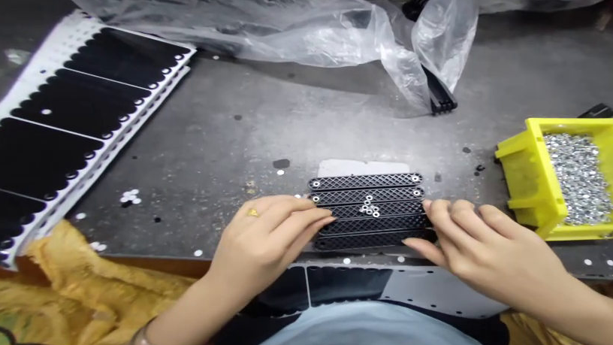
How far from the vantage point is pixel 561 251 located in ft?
0.809

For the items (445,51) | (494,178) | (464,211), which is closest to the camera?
(464,211)

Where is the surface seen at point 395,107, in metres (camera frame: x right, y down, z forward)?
(0.131, -0.126, 0.330)

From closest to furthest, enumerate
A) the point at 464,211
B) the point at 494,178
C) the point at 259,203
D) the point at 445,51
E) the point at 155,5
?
1. the point at 464,211
2. the point at 259,203
3. the point at 494,178
4. the point at 445,51
5. the point at 155,5

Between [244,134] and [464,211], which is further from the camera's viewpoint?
[244,134]

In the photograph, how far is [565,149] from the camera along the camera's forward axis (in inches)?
9.06

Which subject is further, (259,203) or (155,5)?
(155,5)

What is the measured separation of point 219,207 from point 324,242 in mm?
145

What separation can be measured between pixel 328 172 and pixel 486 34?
420mm

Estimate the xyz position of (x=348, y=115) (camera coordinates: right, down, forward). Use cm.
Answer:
(6.0, -10.8, 33.4)

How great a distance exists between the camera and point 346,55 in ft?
0.982

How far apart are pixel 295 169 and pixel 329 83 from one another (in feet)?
0.586

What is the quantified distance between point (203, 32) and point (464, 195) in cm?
45.8

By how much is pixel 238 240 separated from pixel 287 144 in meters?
0.176

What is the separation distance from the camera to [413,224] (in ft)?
0.809

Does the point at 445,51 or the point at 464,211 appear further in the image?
the point at 445,51

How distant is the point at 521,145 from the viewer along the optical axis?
242mm

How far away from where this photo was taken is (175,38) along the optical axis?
1.200 feet

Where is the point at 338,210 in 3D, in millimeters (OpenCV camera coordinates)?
(36, 56, 263)

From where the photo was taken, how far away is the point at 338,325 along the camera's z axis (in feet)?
1.003

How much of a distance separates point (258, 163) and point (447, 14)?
0.360 metres

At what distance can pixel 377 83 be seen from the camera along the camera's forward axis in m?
0.347

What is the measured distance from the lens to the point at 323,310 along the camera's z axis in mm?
340
